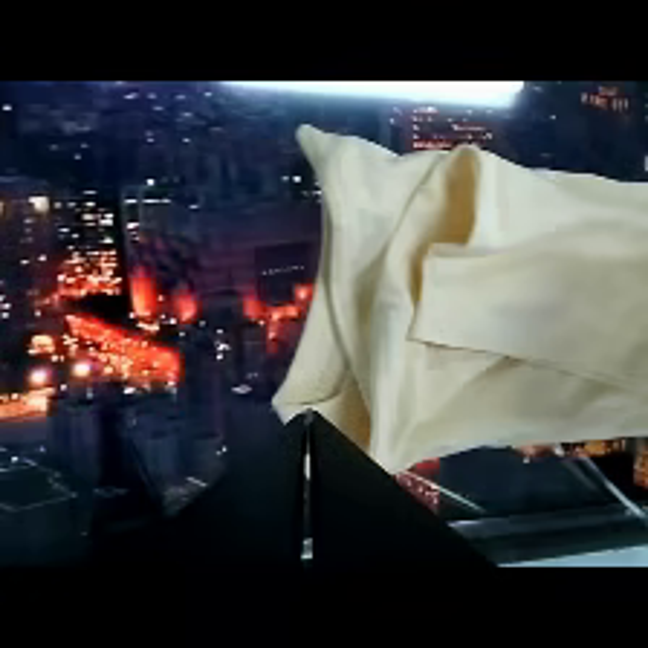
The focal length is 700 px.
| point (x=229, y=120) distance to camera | 36.6 centimetres |
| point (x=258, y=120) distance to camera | 37.0 centimetres |
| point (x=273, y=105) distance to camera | 37.0 centimetres |
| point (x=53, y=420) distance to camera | 37.4 centimetres |
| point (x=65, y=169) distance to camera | 35.0 centimetres |
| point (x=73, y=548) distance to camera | 39.1 centimetres |
